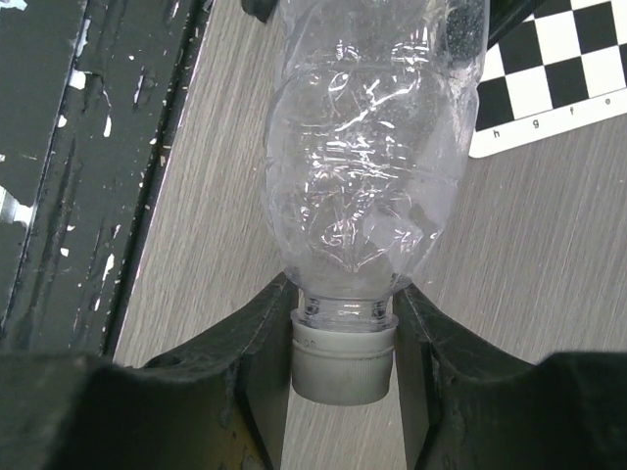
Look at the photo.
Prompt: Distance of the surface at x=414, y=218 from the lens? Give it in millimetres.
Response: 112 mm

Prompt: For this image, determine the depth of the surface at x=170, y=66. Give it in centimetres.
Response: 29.8 cm

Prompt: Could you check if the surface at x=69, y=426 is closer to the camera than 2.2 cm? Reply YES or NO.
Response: NO

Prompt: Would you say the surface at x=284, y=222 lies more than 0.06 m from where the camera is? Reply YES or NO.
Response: YES

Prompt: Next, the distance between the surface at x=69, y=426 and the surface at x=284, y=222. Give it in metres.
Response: 0.078 m

